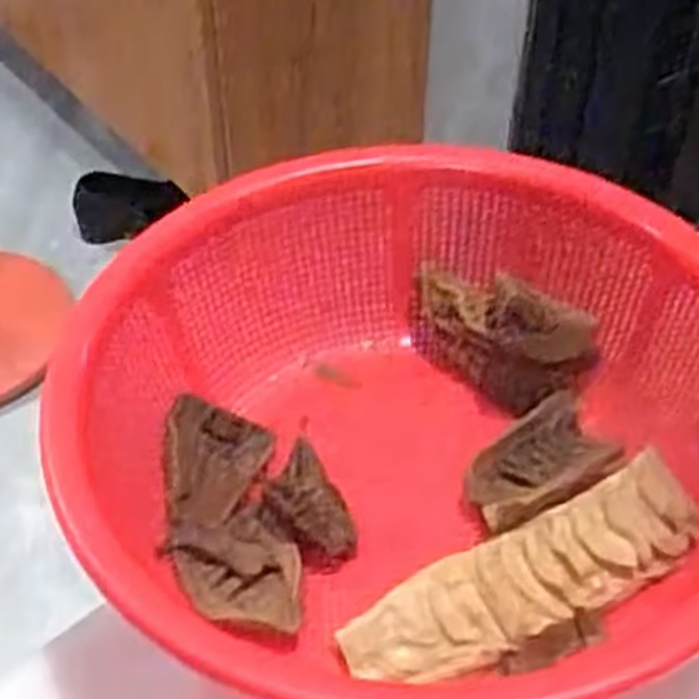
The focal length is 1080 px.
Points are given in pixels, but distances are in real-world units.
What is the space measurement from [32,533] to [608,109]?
0.938m

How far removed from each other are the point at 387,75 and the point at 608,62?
30.9 centimetres

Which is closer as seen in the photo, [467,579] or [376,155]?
[467,579]

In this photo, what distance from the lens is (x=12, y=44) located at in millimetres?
1780

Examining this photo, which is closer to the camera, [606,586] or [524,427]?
[606,586]

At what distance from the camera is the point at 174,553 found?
0.512 metres

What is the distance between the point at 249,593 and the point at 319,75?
1.153 meters

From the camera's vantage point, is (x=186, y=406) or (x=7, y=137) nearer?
(x=186, y=406)

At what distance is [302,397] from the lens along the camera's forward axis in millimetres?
602

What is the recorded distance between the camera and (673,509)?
0.507 m

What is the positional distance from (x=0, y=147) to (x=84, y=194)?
236 millimetres

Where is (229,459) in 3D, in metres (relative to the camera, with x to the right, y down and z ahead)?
(-0.062, 0.057, 0.561)

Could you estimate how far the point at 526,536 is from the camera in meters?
0.521

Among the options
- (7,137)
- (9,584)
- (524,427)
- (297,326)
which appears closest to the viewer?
(524,427)

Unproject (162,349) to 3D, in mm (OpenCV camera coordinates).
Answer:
(-96, 0, 552)

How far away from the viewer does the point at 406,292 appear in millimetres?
613

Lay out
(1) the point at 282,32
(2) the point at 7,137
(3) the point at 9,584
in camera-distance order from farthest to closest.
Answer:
1. (2) the point at 7,137
2. (1) the point at 282,32
3. (3) the point at 9,584

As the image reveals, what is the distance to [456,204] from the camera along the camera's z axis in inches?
23.09

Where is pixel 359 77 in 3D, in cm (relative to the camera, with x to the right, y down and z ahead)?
(1.5, -39.9, 155.7)

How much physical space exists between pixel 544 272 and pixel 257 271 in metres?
0.157

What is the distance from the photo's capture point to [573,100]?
4.882 ft

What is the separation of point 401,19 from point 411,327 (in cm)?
92.6

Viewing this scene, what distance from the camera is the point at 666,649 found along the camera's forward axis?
1.234 feet
